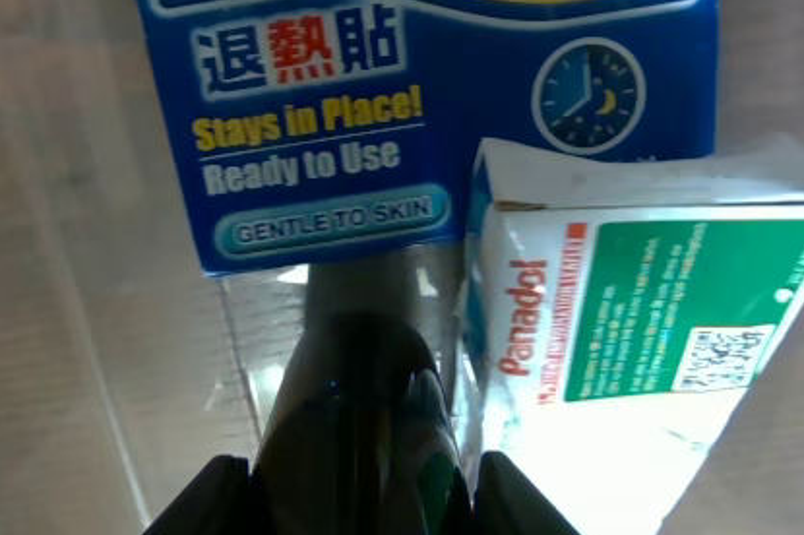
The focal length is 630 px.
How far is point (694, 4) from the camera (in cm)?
11.0
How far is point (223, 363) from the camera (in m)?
0.17
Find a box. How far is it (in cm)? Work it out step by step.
Pixel: (371, 39)
Edge pixels: (159, 94), (713, 94)
Size in pixels = 713 - 159 = 554 px
Real size ≈ 10.1 cm
Depth = focal length · real size / size in pixels = 630 · 10.1 / 554 = 11.5 cm
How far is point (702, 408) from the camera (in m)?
0.11
